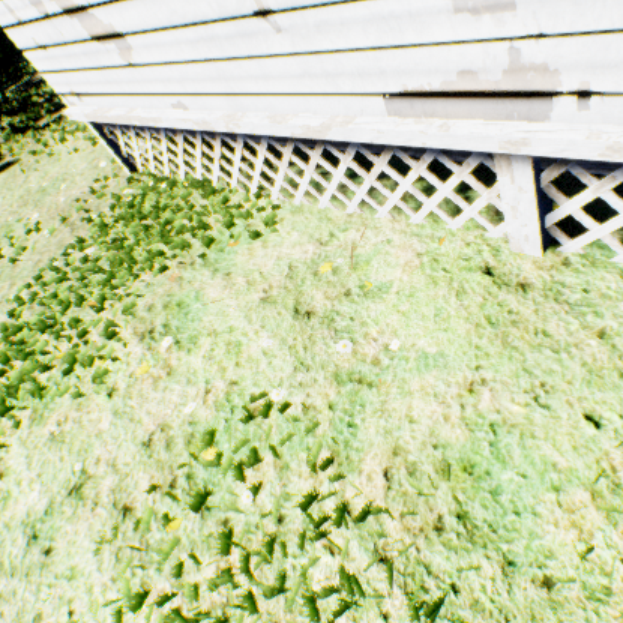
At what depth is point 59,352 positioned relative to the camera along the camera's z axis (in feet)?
13.2

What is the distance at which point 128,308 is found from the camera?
160 inches

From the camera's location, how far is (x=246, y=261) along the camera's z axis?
3.94m

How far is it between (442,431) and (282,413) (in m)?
0.91

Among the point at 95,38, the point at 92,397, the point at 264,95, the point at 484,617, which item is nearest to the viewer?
the point at 484,617

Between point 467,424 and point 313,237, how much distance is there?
202cm

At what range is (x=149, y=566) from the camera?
8.65ft

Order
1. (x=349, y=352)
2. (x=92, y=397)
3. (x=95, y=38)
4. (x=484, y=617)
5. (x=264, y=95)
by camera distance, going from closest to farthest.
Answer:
(x=484, y=617)
(x=349, y=352)
(x=264, y=95)
(x=92, y=397)
(x=95, y=38)

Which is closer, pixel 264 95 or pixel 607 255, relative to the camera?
pixel 607 255

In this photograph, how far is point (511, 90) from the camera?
2.01 m

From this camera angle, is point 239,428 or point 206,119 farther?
point 206,119

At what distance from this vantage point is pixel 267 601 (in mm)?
2226

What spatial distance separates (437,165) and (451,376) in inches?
77.8

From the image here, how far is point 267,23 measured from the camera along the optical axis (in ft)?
8.61

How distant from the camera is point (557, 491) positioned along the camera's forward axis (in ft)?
6.40

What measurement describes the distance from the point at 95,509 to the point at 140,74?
3204mm

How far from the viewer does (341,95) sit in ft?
8.87

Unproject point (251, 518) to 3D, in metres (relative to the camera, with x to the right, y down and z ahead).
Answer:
(-0.28, 1.02, 2.51)

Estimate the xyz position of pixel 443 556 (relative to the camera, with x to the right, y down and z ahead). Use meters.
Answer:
(0.56, 1.01, 2.02)

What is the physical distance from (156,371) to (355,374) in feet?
4.88

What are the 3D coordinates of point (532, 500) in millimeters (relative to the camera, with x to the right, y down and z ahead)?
(933, 789, 1977)

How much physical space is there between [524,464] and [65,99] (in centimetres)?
573

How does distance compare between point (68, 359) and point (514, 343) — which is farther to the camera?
point (68, 359)
